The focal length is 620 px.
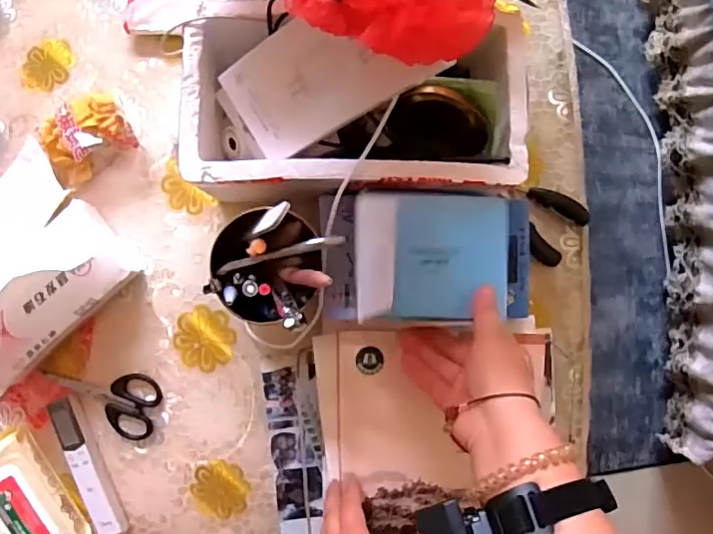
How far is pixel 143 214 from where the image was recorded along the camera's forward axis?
581 millimetres

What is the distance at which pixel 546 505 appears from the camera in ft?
1.066

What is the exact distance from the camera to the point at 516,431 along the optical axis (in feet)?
1.184

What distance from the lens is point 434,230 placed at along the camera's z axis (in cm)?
45.6

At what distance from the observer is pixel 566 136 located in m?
0.602

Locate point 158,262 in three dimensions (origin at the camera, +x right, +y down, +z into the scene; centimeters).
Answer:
(-19.2, -1.0, 58.2)

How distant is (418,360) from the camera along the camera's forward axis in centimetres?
46.7

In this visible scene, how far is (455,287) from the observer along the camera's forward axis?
0.455 metres

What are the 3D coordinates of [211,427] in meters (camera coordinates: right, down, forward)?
(-0.145, 0.156, 0.583)

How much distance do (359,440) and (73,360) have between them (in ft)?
0.991

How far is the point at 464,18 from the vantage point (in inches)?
12.27

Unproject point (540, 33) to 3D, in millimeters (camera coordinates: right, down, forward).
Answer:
(192, -258, 606)

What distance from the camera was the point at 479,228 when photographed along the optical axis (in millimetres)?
456
